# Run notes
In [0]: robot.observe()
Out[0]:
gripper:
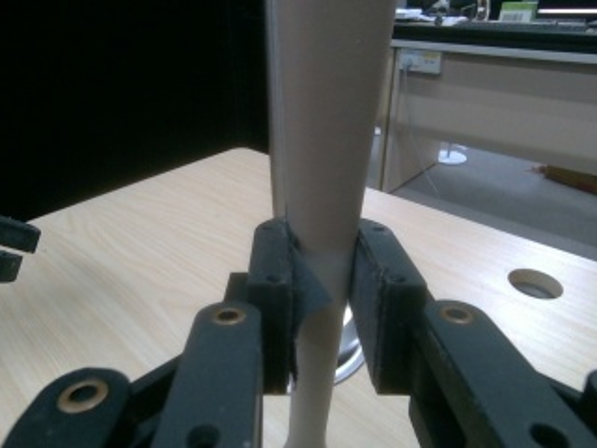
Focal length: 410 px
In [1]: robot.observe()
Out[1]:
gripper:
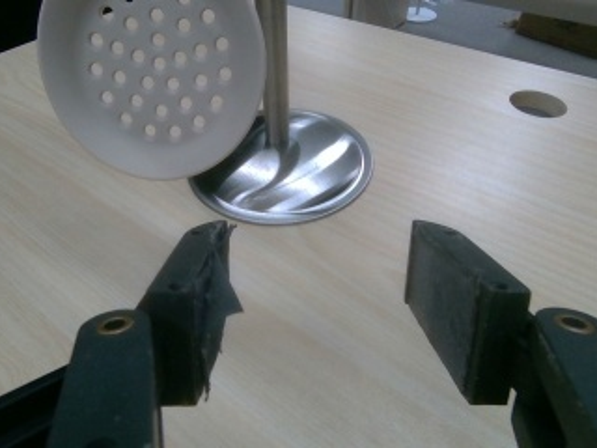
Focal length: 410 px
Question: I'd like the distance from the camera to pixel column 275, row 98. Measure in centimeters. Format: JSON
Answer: {"result_cm": 28.0}

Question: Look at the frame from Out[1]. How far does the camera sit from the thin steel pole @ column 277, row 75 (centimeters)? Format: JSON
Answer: {"result_cm": 26.9}

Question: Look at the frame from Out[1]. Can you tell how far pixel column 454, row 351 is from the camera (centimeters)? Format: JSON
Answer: {"result_cm": 8.1}

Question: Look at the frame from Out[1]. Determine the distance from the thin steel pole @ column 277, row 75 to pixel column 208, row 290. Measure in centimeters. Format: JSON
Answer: {"result_cm": 22.1}

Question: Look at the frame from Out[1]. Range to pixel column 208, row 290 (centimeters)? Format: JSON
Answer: {"result_cm": 7.8}

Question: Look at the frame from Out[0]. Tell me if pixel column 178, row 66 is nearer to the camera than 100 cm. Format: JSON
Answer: {"result": false}

